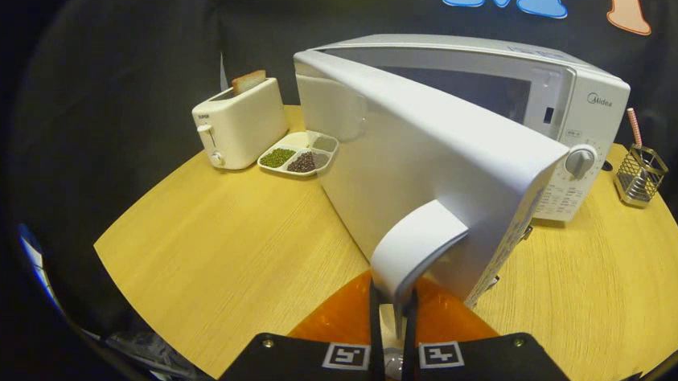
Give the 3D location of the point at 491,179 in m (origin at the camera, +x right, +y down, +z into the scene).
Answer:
(0.050, -0.004, 0.077)

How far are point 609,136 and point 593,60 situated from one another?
51.5cm

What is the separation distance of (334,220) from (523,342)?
34.3 cm

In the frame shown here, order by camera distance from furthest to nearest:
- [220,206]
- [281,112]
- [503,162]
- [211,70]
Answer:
[211,70]
[281,112]
[220,206]
[503,162]

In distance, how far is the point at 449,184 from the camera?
9.7 cm

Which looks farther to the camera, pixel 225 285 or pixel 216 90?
pixel 216 90

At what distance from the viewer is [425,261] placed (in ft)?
0.314

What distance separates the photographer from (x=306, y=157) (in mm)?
551

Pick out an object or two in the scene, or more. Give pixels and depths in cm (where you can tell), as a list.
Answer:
- pink straw [635, 128]
- bread slice [248, 83]: 53.2 cm

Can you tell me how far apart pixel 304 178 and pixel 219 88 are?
0.781m

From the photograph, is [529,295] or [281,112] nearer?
[529,295]

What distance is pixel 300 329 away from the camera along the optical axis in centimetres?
9.0

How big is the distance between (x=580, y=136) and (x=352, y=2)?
2.422 feet

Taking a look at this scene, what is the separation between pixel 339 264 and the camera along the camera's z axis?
12.78 inches

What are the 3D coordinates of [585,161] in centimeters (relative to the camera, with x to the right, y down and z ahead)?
(27.2, -3.3, 19.6)

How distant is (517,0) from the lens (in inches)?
14.90

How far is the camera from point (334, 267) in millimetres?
322

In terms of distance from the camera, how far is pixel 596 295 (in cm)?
17.7
